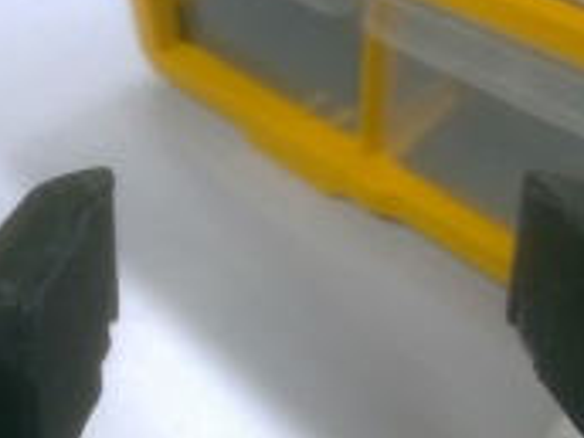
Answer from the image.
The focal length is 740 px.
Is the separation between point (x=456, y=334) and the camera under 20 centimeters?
No

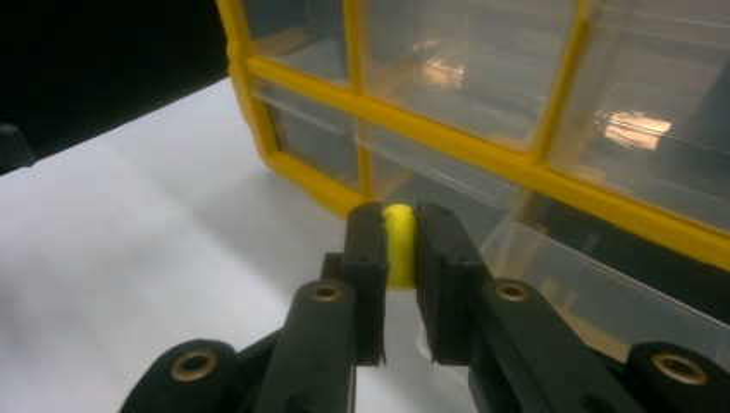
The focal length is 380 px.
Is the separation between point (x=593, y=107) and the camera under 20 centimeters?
Yes

